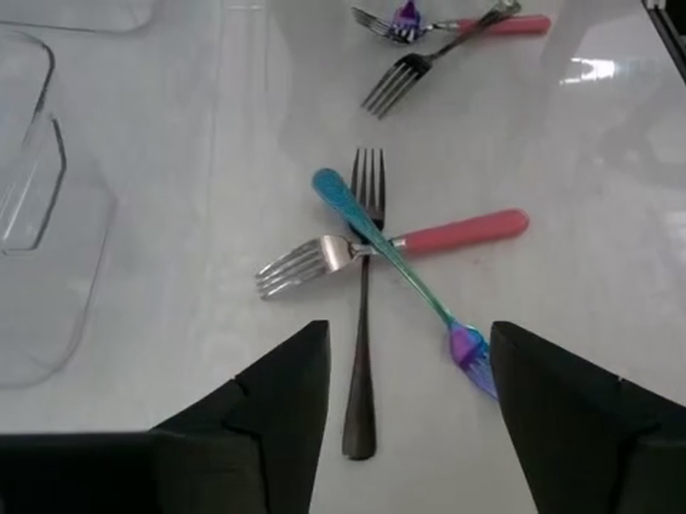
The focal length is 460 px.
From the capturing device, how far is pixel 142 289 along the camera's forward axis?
1.006ft

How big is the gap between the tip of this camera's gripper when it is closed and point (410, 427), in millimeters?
185

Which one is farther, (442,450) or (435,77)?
(435,77)

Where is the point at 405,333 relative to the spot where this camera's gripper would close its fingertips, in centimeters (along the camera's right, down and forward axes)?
(2.4, 2.9, 19.0)

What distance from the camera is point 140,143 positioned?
36.6cm

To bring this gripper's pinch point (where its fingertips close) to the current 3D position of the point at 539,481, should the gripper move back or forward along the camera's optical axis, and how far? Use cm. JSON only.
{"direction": "back", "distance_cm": 2.8}

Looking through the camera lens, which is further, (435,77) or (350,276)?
(435,77)

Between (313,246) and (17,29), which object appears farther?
(17,29)

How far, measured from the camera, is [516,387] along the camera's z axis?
8.9 centimetres

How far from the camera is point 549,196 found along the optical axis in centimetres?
35.6

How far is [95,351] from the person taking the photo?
28.6 cm

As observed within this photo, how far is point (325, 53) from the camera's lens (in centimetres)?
42.7

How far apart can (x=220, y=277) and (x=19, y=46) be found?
297 millimetres

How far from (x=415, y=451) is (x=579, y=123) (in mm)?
314

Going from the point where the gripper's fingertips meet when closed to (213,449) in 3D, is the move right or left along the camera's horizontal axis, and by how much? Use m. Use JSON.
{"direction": "left", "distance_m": 0.029}

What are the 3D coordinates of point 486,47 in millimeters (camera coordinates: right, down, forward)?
(140, -203, 442)

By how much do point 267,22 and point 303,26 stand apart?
3.4 cm

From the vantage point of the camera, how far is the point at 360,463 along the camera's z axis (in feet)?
0.863

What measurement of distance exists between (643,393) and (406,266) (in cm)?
24.1

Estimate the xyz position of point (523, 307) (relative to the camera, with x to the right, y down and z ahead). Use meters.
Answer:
(0.124, 0.035, 0.311)

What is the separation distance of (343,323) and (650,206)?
266 mm

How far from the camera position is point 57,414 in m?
0.269

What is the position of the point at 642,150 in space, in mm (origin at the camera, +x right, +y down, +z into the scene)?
(258, -92, 384)

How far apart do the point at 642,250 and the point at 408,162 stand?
0.191 meters

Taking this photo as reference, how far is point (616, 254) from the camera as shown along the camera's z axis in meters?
0.333
